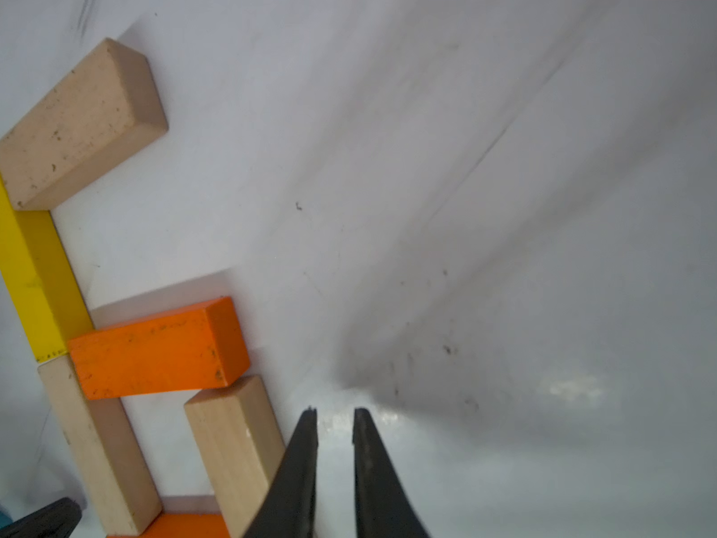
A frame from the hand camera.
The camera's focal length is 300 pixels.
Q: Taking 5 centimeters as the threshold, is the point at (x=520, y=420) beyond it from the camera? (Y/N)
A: Y
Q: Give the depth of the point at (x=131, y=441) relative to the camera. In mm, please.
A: 146 millimeters
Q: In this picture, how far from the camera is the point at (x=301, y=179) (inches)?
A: 3.9 inches
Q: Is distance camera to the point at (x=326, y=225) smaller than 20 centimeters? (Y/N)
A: Y
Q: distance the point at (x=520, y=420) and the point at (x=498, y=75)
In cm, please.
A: 9.1 centimeters
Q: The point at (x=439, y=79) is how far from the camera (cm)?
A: 8.3 centimeters
